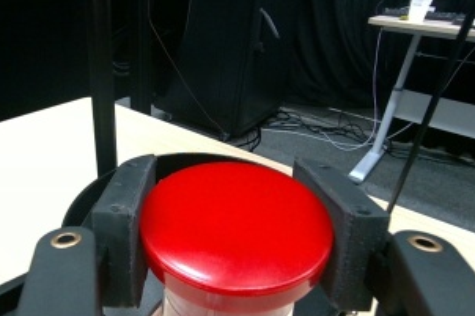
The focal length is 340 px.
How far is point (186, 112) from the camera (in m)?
1.906
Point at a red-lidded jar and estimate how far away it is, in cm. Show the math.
Position in the image: (236, 227)
Opposite edges: (144, 252), (325, 263)
Apparent span = √((325 − 144)² + (263 − 252)²) = 181 px
Real span ≈ 3.6 cm
Depth = focal length × real span ÷ apparent span = 340 × 3.6 ÷ 181 = 6.8 cm
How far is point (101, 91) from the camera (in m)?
0.313
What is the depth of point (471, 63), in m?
1.555
